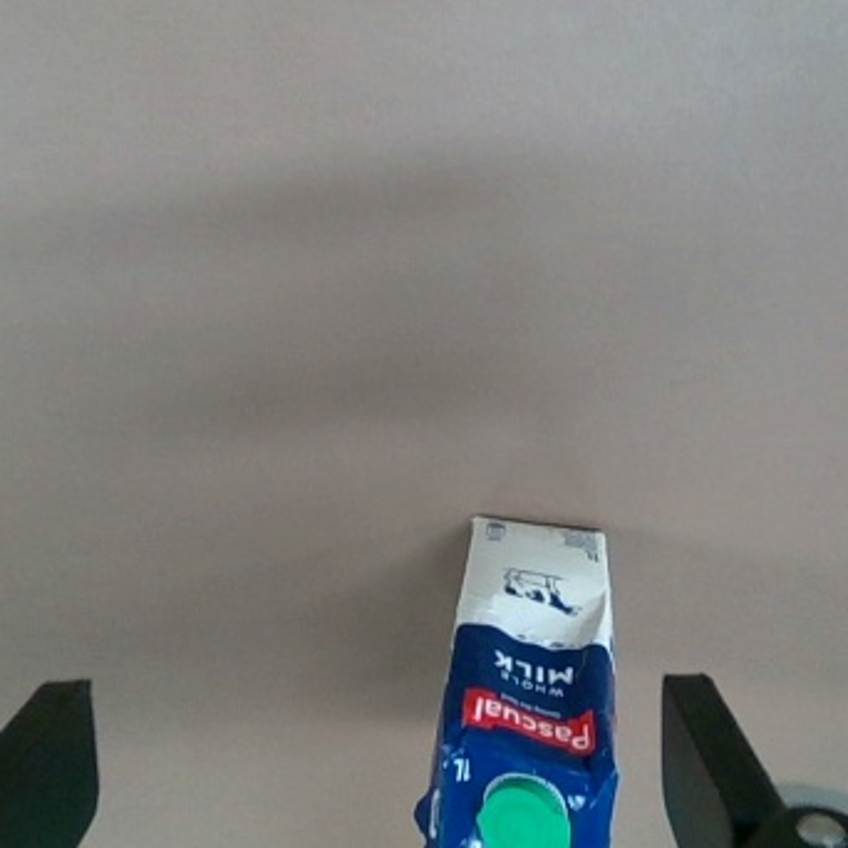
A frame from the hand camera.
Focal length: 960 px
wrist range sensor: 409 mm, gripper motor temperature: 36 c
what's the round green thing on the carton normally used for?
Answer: closing the carton and opening it to pour
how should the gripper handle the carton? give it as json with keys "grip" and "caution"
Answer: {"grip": "close gently on the two opposite sides of the carton", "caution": "don't squeeze hard, it could crush or leak"}
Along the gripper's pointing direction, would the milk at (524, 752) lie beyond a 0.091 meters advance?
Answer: yes
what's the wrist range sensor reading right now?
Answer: the wrist range sensor reads 409 mm.
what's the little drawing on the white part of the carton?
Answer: it's a small dark blue drawing of a cow.
